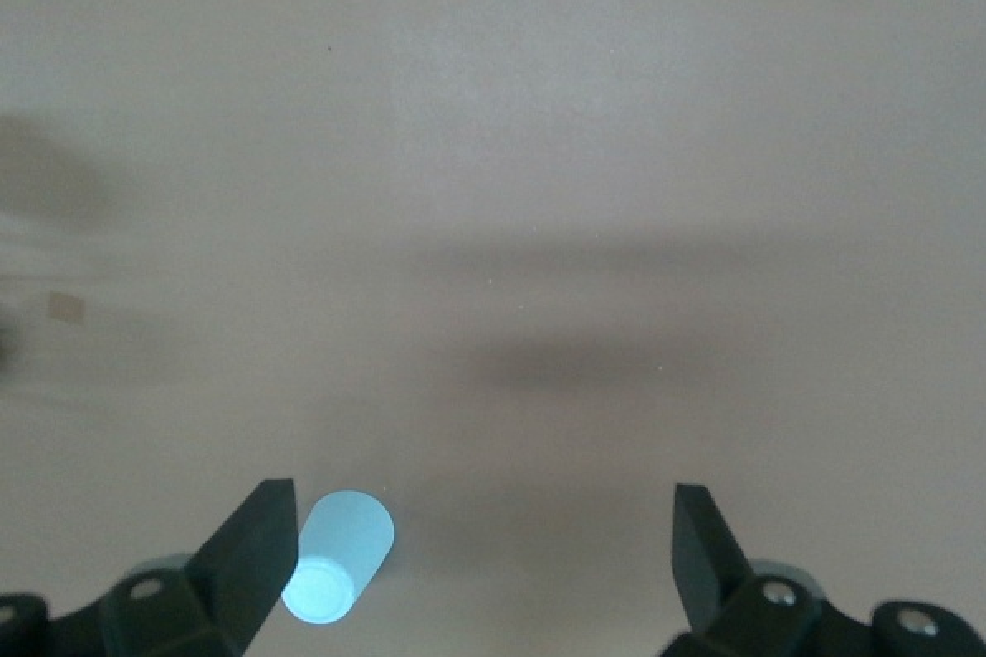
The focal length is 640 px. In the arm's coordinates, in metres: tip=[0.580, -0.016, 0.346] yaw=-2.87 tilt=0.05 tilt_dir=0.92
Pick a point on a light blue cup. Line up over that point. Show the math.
Light blue cup: pixel (348, 533)
Going straight down, the gripper lands at: (533, 275)
Error right in the picture ≈ -0.146 m
Error up in the picture ≈ -0.198 m
Picture right, in the arm's axes = (cos(yaw), sin(yaw)) = (cos(-2.87), sin(-2.87)) = (-0.963, -0.268)
Picture up, in the arm's axes = (-sin(yaw), cos(yaw)) = (0.268, -0.963)
Move = error right * picture right + error up * picture up = -0.146 * (-0.963, -0.268) + (-0.198) * (0.268, -0.963) = (0.088, 0.230) m
Goal = tip + move = (0.580, -0.016) + (0.088, 0.230) = (0.668, 0.214) m
Distance to move = sqrt(0.088^2 + 0.230^2) = 0.246 m
Lined up already (within 0.02 m)? 0.246 >= 0.02, so no
